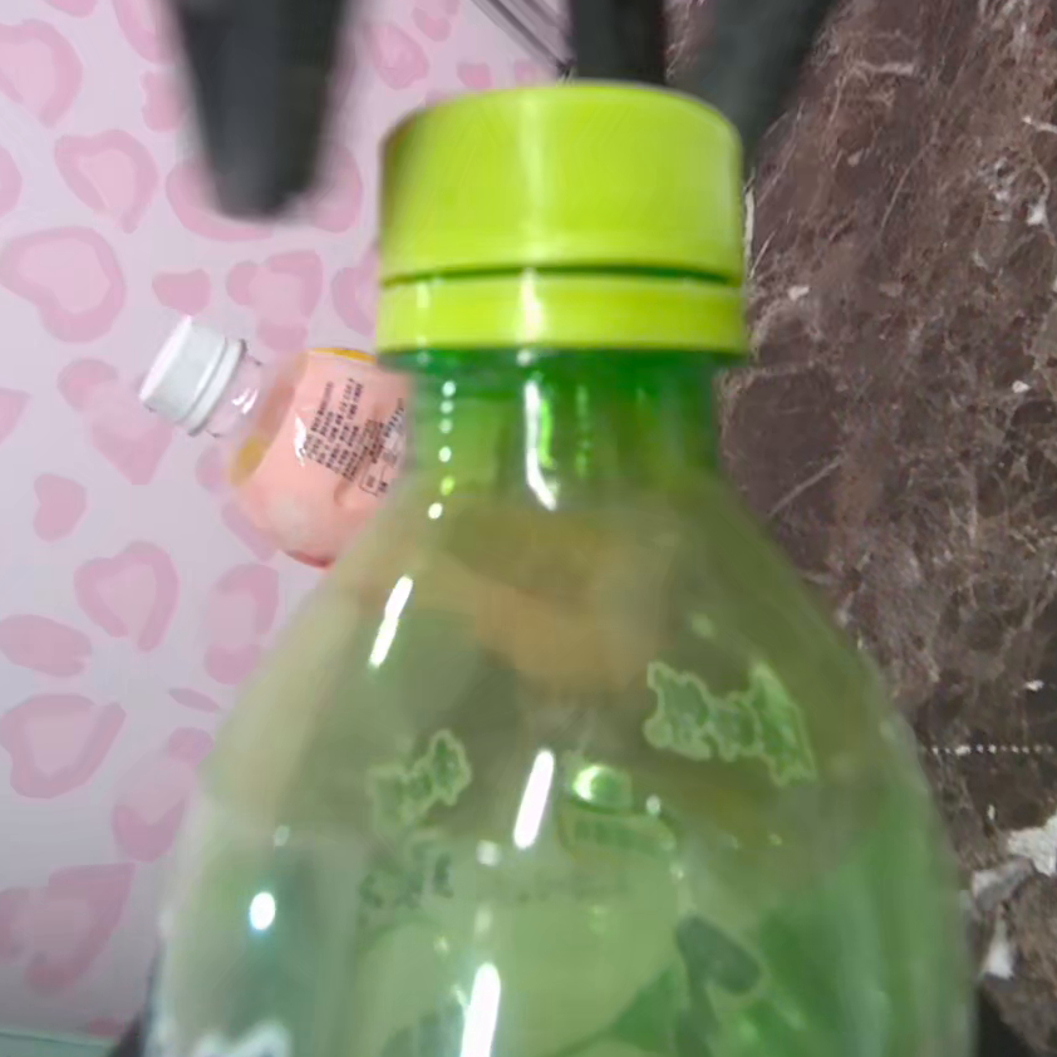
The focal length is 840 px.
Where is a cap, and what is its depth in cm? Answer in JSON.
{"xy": [558, 212], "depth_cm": 5.6}
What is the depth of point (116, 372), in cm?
55.5
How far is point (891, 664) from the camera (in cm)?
26.5
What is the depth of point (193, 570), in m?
0.57
